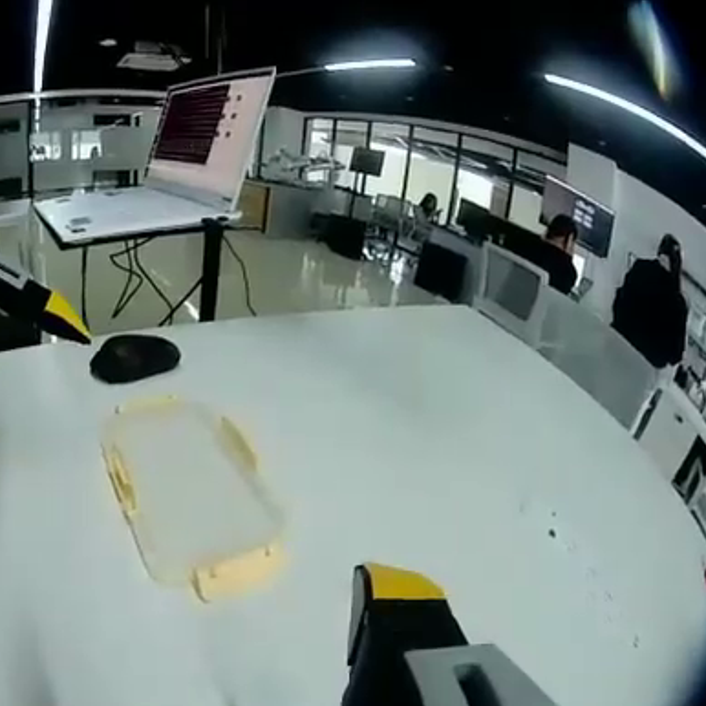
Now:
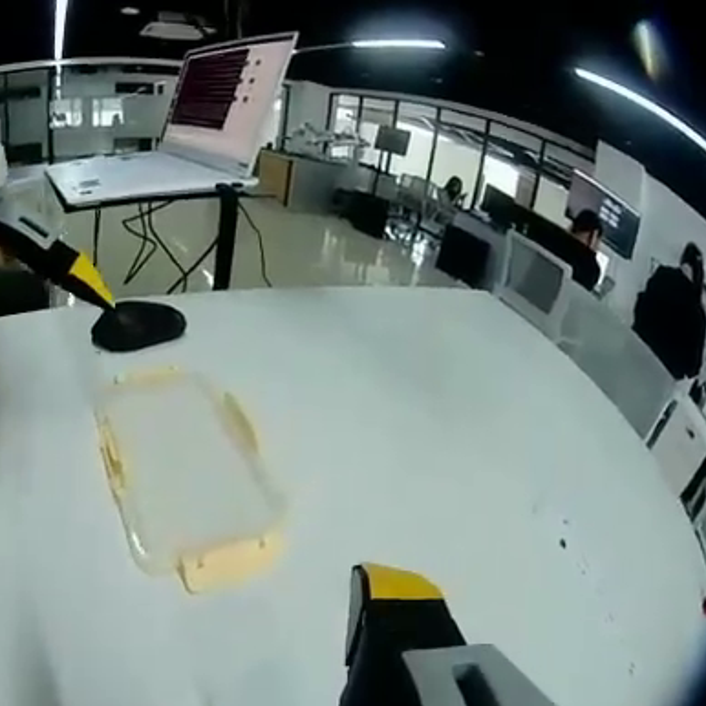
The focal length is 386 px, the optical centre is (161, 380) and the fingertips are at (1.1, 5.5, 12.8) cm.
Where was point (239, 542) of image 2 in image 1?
[246, 553]
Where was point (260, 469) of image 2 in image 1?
[259, 485]
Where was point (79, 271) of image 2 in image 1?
[56, 309]
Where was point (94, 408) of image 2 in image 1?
[98, 437]
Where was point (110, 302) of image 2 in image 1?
[92, 338]
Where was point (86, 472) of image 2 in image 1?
[94, 498]
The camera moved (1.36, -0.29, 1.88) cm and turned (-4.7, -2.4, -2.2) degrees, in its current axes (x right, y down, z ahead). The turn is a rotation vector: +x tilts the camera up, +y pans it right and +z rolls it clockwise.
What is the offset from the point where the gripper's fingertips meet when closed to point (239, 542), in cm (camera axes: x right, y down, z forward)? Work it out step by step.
Same point in image 1: (246, 553)
Lens distortion: too large to triangulate
Depth by eye ≈ 22.5 cm
Right of the camera ≈ 4.9 cm
Down from the camera ≈ 10.2 cm
Offset = (right, down, depth) - fingertips = (4.9, 10.2, 22.5) - (1.1, 5.5, 12.8) = (3.8, 4.7, 9.7) cm
If I closed now, would that point be between the fingertips? no
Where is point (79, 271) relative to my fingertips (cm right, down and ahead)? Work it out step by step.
Same point in image 1: (56, 309)
Lens distortion: small
Corrected for the turn = (56, 309) rotated by (4.7, 2.4, 2.2) degrees = (75, 273)
Shift in x = 75 - 79 = -4 px, too small to triangulate
Depth by eye ≈ 27.2 cm
Right of the camera ≈ -6.0 cm
Down from the camera ≈ -8.0 cm
Offset = (right, down, depth) - fingertips = (-6.0, -8.0, 27.2) - (1.1, 5.5, 12.8) = (-7.1, -13.5, 14.4) cm
If I closed now, would that point be between the fingertips? no
